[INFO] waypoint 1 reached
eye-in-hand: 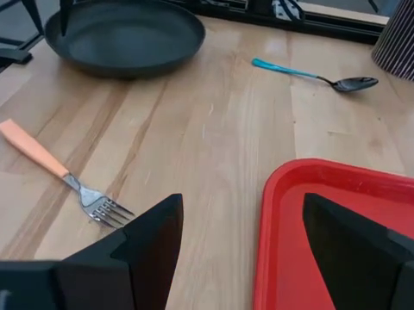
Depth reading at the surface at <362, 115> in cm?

39cm.

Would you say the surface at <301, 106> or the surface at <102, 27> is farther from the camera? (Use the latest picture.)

The surface at <102, 27>.

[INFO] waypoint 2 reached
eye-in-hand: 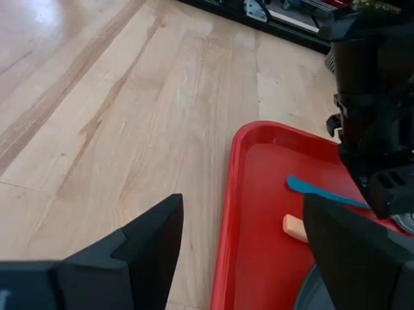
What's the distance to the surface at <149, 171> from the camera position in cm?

26cm.

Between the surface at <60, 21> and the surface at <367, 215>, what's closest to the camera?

The surface at <367, 215>.

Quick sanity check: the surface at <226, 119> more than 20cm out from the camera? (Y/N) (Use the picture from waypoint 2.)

Y.

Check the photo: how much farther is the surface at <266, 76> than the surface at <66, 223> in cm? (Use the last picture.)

25cm.

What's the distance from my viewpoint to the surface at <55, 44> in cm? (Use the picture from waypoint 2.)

35cm.

